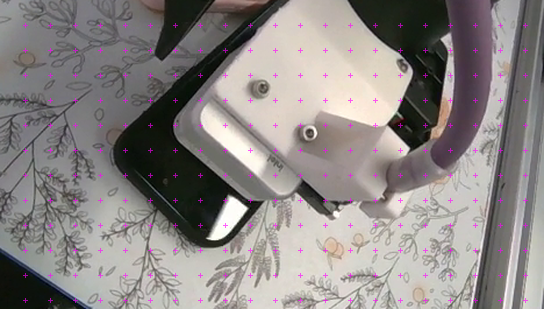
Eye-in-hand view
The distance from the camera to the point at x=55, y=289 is 22.0 cm.
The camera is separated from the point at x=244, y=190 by 16.6 cm.
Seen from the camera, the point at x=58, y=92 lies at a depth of 25.2 cm.
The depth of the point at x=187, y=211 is 25.6 cm.
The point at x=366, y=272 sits 30.0 cm from the camera.
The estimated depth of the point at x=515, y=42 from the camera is 43.2 cm.
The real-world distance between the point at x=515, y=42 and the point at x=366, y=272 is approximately 26.8 cm.
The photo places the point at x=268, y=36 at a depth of 15.6 cm.
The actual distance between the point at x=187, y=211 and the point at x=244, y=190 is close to 9.8 cm.
